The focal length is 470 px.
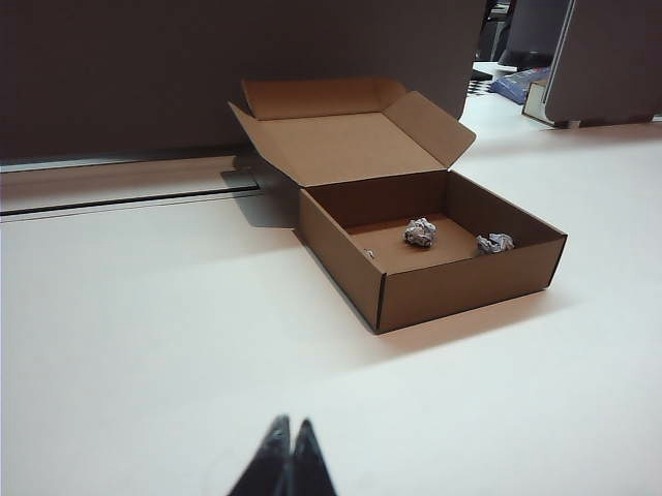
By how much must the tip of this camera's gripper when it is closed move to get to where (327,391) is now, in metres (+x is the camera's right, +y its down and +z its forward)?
(0.000, 0.068, 0.254)

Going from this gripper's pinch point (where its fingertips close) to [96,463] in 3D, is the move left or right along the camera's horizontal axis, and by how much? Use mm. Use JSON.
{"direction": "left", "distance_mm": 140}

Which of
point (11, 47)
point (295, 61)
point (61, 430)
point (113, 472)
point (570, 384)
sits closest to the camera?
point (113, 472)

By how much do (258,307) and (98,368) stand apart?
0.134 m

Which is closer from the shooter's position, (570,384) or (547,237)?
(570,384)

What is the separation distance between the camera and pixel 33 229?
20.47 inches

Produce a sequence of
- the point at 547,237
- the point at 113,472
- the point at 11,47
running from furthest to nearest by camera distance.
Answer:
1. the point at 11,47
2. the point at 547,237
3. the point at 113,472

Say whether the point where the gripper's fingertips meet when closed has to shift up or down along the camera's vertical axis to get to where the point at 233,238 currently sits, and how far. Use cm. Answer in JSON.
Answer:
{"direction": "up", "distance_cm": 5.1}

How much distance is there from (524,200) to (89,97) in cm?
60.9

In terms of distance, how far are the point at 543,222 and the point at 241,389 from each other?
0.329m

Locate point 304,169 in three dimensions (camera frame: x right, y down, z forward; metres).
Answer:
(-0.041, -0.093, 0.550)

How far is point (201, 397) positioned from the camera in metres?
0.337

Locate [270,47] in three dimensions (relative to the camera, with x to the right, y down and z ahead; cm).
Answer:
(-10.0, -29.1, 67.7)

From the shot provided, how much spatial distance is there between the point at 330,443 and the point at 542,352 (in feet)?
0.662

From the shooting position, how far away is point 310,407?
1.098ft

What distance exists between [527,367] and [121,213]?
0.473 m

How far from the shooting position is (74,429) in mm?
310

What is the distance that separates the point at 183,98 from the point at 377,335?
0.468 metres

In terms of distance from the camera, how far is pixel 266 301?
436mm

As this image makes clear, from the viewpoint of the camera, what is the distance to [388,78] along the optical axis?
73.1 centimetres

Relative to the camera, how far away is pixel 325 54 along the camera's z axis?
71.4cm

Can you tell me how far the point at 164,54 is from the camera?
24.90 inches

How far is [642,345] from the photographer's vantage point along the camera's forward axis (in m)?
0.414

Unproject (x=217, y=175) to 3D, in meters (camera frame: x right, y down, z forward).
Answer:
(-0.176, -0.107, 0.679)

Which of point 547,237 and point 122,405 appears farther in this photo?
point 547,237

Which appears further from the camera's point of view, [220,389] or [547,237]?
[547,237]

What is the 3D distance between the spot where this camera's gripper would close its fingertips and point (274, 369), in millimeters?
278
